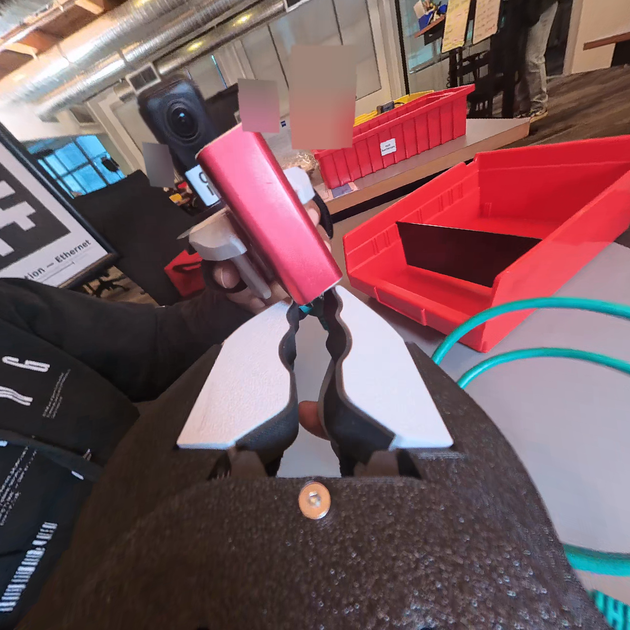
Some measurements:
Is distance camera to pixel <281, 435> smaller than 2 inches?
No.
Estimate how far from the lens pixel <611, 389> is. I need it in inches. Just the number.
8.2
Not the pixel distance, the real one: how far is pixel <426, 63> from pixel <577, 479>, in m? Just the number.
6.322
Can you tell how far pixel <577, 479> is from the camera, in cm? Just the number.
17.7
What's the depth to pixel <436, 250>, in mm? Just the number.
357
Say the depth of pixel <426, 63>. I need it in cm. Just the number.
445.1
